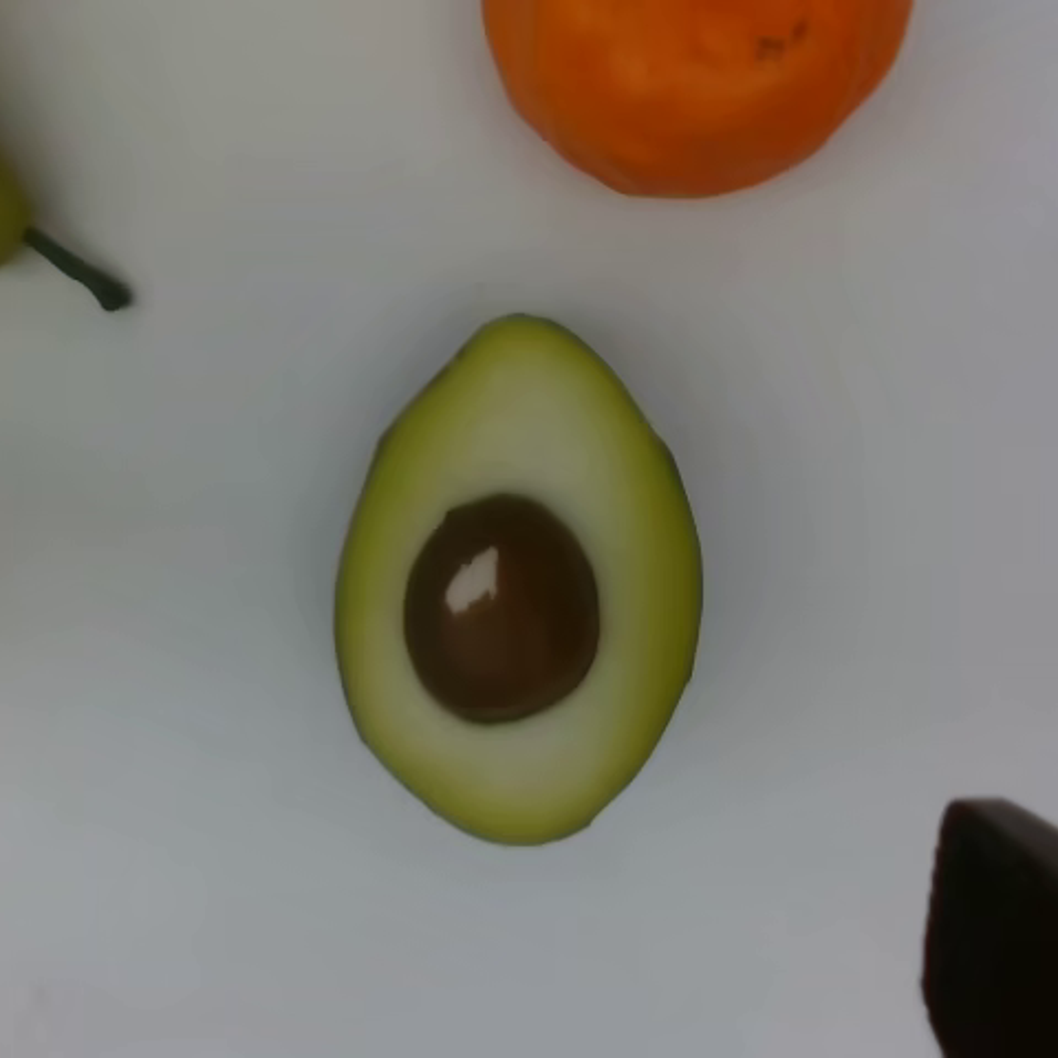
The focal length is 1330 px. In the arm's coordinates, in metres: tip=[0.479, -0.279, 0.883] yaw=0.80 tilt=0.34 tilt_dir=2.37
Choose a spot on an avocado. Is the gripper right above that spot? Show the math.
Avocado: at (519, 578)
Spot straight below the gripper: (391, 668)
Offset right in the image ≈ 0.021 m
Offset up in the image ≈ 0.017 m
Image right, in the arm's axes = (cos(yaw), sin(yaw)) = (cos(0.80), sin(0.80)) = (0.697, 0.717)
Image up, in the arm's axes = (-sin(yaw), cos(yaw)) = (-0.717, 0.697)
Move = offset right * image right + offset up * image up = 0.021 * (0.697, 0.717) + 0.017 * (-0.717, 0.697) = (0.002, 0.027) m
New position = tip + move = (0.479, -0.279) + (0.002, 0.027) = (0.481, -0.252) m
Length of the move = sqrt(0.002^2 + 0.027^2) = 0.027 m
Lined up (within 0.02 m)? 0.027 >= 0.02, so no
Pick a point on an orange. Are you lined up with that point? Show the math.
Orange: at (697, 78)
Spot straight below the gripper: (391, 668)
Offset right in the image ≈ 0.051 m
Offset up in the image ≈ 0.100 m
Image right, in the arm's axes = (cos(yaw), sin(yaw)) = (cos(0.80), sin(0.80)) = (0.697, 0.717)
Image up, in the arm's axes = (-sin(yaw), cos(yaw)) = (-0.717, 0.697)
Move = offset right * image right + offset up * image up = 0.051 * (0.697, 0.717) + 0.100 * (-0.717, 0.697) = (-0.036, 0.106) m
New position = tip + move = (0.479, -0.279) + (-0.036, 0.106) = (0.443, -0.173) m
Length of the move = sqrt((-0.036)^2 + 0.106^2) = 0.112 m
Lined up (within 0.02 m)? 0.112 >= 0.02, so no
